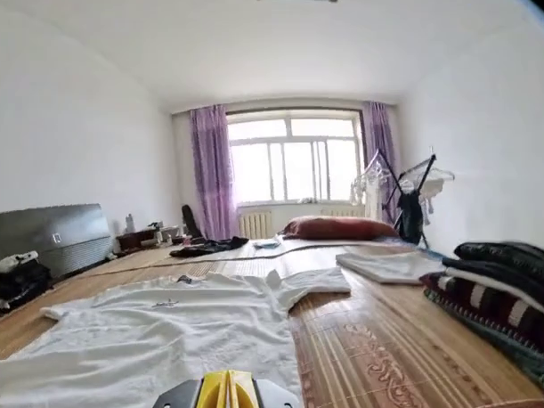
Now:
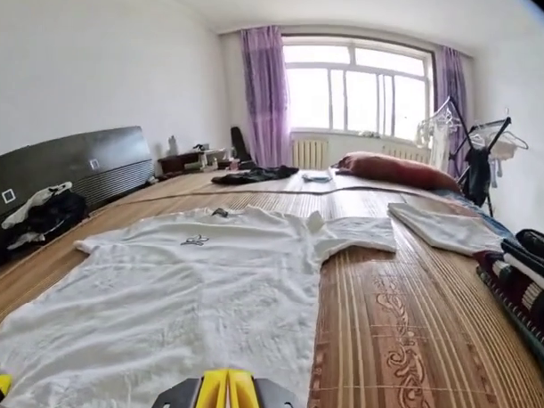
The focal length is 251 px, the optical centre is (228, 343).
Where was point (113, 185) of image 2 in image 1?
[74, 260]
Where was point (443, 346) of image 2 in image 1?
[413, 352]
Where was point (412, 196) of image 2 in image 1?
[355, 246]
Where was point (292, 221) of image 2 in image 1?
[252, 281]
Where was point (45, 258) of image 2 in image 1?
[12, 324]
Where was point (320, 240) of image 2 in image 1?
[282, 293]
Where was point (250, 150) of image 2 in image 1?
[200, 227]
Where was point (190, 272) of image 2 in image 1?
[167, 328]
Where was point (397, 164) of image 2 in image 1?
[337, 221]
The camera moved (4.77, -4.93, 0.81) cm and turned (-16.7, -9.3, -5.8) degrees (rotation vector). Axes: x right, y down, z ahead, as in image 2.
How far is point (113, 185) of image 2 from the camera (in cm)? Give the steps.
In image 1: (74, 260)
Lens distortion: too large to triangulate
Depth ≈ 182.7 cm
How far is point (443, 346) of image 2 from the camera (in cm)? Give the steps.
In image 1: (413, 352)
Lens distortion: too large to triangulate
Depth ≈ 26.9 cm
